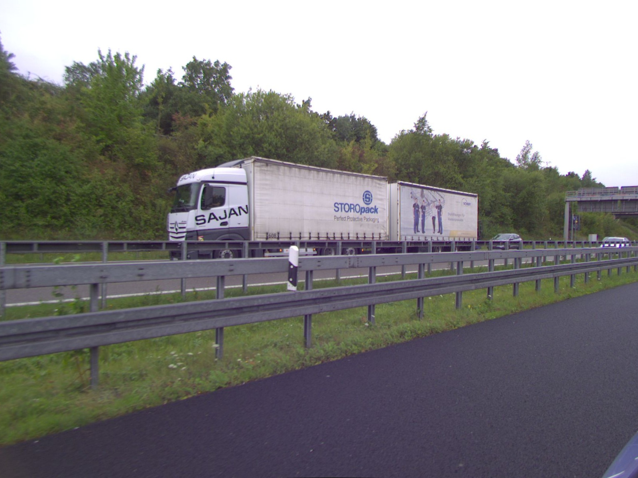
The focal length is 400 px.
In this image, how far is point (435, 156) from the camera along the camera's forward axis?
48398 millimetres

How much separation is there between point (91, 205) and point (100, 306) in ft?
65.9

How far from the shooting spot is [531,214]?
5815 centimetres

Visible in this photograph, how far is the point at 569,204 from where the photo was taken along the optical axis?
6021 cm

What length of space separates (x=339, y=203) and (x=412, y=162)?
32.4 m

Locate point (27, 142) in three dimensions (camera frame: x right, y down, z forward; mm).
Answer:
(-16008, -5143, 22381)

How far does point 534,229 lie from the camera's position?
195 ft

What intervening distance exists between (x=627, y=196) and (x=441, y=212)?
48.5m

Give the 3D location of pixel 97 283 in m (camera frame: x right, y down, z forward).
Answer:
(-2.17, 0.42, 3.99)

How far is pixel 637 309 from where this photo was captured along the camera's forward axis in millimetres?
8008

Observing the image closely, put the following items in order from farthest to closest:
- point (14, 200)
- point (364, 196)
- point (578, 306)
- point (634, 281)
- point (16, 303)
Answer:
point (14, 200) > point (364, 196) > point (634, 281) > point (578, 306) > point (16, 303)

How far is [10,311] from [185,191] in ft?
32.0

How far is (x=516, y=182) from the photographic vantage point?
5874 centimetres

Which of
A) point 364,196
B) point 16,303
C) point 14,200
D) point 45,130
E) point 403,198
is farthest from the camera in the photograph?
point 45,130

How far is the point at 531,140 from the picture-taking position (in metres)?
72.7

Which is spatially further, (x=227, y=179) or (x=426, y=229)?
(x=426, y=229)

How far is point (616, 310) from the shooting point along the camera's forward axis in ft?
25.7

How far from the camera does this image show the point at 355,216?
18401 mm

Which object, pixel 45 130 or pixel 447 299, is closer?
pixel 447 299

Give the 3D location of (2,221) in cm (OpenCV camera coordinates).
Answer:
(-1705, -92, 2202)

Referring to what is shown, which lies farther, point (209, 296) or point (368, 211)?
point (368, 211)

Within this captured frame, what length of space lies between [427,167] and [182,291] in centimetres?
4393

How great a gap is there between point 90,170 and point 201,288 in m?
21.1
